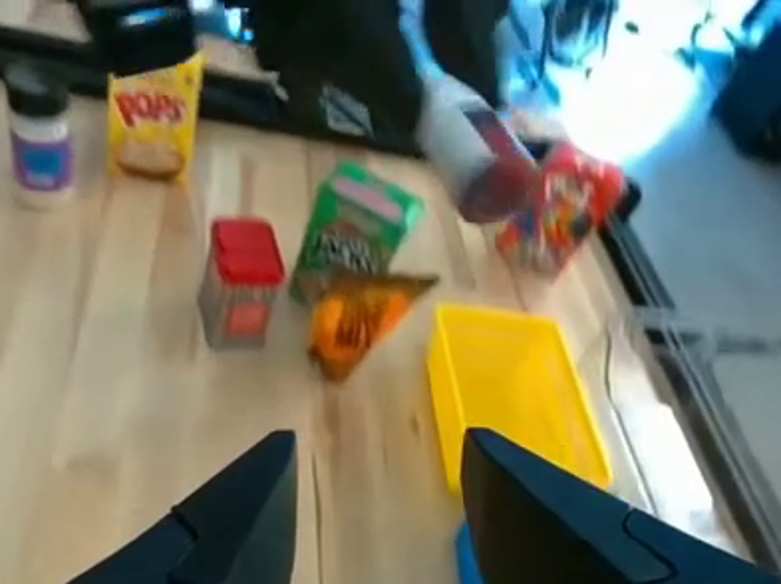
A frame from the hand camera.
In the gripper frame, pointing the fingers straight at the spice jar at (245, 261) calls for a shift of 7.3 cm to the left and 4.3 cm down.
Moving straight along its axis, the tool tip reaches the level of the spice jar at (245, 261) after 35.7 cm.
